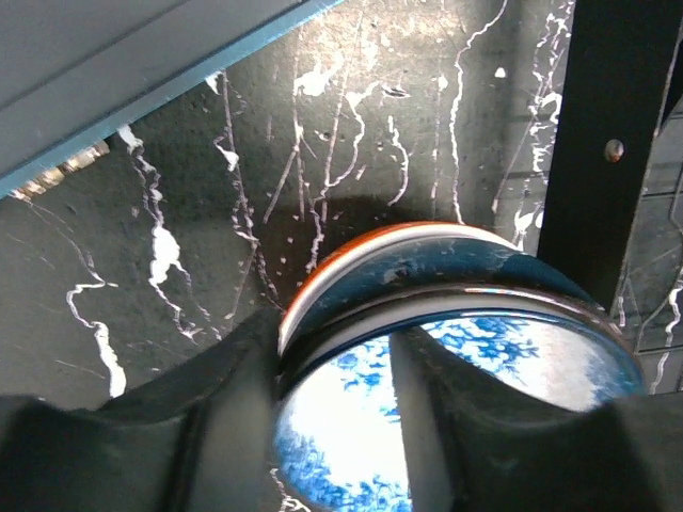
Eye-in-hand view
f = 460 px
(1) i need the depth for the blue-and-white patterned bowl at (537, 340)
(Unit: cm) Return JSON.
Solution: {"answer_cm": 17}
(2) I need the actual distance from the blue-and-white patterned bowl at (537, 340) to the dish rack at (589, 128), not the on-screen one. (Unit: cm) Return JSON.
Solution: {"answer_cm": 8}
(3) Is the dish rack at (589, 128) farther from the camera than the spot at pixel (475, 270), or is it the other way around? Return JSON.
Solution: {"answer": "dish rack at (589, 128)"}
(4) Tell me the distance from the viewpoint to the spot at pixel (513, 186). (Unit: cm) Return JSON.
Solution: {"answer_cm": 22}
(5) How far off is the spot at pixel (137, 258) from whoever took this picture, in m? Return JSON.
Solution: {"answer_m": 0.20}
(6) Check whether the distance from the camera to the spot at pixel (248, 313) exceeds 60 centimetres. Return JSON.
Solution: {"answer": false}
